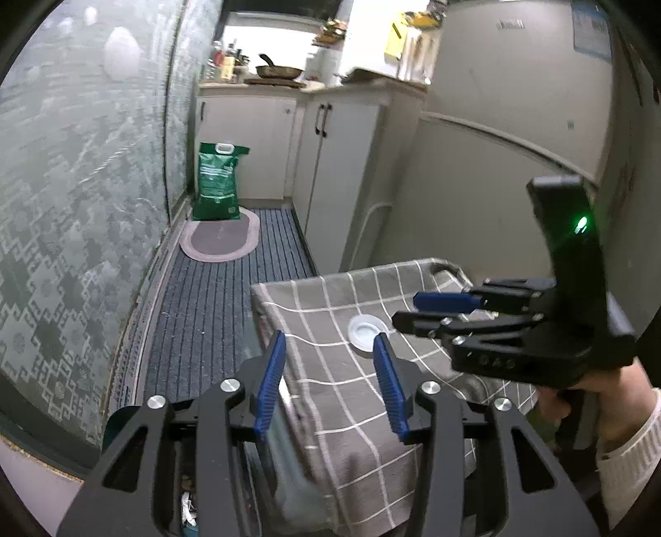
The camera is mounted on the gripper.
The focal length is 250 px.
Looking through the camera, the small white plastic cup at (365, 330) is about 9.9 inches away.
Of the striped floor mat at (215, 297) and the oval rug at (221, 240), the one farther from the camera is the oval rug.
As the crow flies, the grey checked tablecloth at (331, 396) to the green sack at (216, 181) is 50.4 inches.
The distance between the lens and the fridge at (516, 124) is 9.3 inches.
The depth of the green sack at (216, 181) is 45.8 inches.
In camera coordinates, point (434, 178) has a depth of 16.8 inches.
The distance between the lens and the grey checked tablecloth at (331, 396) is 6.8 inches.
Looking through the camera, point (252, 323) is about 10.3 inches away.
